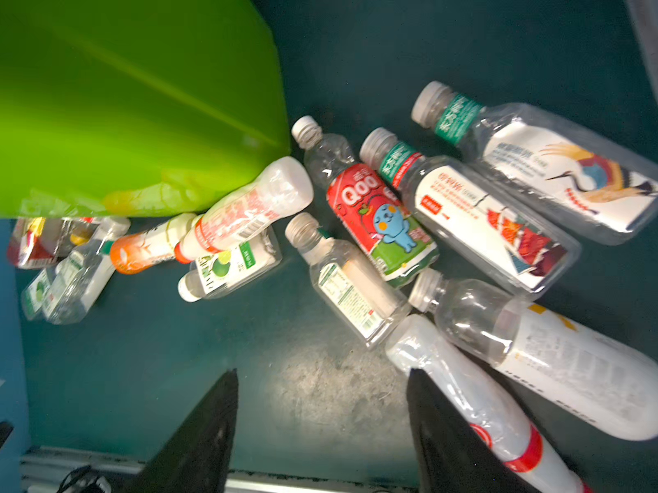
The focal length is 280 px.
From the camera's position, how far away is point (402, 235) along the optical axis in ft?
0.885

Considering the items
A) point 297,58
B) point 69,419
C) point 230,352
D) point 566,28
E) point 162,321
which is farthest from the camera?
point 69,419

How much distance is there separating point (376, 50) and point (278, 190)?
210 millimetres

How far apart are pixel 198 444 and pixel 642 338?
36.4 cm

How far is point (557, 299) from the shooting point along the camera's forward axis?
0.281m

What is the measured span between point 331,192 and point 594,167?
0.216 metres

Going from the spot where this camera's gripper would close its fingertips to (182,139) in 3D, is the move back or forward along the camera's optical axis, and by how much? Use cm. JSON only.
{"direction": "forward", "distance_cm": 10.2}

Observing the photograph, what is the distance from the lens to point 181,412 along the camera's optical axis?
0.462 metres

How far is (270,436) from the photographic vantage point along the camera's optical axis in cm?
40.4

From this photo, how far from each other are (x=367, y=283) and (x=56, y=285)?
0.542m

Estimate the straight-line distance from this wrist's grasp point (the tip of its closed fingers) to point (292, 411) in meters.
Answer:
0.339

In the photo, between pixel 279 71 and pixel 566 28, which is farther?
pixel 279 71

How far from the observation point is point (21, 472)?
638 millimetres

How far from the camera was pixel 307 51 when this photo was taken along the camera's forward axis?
0.357 m

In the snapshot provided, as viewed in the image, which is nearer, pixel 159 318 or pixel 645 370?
pixel 645 370

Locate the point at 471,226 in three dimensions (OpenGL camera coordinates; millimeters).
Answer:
(122, 17, -243)

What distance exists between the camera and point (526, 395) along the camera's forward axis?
0.964ft

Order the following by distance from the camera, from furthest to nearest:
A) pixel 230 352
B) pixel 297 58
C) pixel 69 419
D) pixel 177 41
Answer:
pixel 69 419 → pixel 230 352 → pixel 297 58 → pixel 177 41

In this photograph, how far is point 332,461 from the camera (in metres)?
0.373

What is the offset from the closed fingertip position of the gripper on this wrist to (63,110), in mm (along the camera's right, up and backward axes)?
(-132, 110, -35)

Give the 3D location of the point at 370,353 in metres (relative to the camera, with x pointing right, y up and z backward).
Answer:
(0.050, -0.120, -0.348)

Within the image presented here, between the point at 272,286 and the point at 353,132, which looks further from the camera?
the point at 272,286

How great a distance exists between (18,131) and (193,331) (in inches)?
14.62

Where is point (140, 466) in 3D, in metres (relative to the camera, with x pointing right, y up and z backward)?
(-0.335, -0.362, -0.501)

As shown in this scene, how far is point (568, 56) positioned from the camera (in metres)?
0.265

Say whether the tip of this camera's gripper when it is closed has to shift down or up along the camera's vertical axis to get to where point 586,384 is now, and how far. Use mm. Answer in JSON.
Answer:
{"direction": "down", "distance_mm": 52}

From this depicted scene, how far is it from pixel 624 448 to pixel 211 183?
447 mm
